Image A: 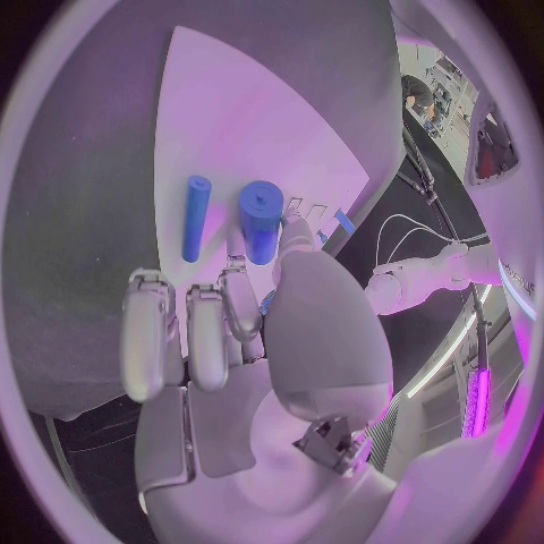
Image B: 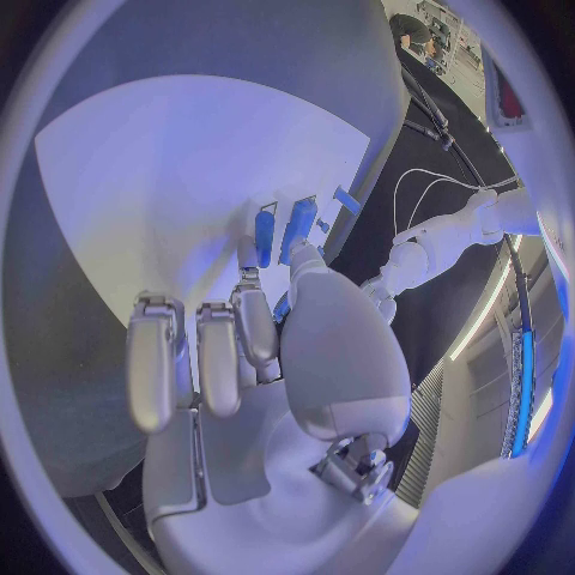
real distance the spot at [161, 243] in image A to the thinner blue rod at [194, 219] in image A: 3.4 centimetres
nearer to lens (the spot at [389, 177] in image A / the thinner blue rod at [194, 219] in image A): the thinner blue rod at [194, 219] in image A
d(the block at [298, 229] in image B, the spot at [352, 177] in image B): 21.6 centimetres
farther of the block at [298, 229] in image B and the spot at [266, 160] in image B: the block at [298, 229] in image B
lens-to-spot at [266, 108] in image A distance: 7.6 centimetres
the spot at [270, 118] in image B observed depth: 8.4 centimetres
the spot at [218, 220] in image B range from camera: 10.5 centimetres
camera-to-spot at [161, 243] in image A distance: 9.5 centimetres
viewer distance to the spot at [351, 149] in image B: 19.6 centimetres
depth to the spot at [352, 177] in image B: 27.3 centimetres
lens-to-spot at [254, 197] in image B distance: 11.9 centimetres
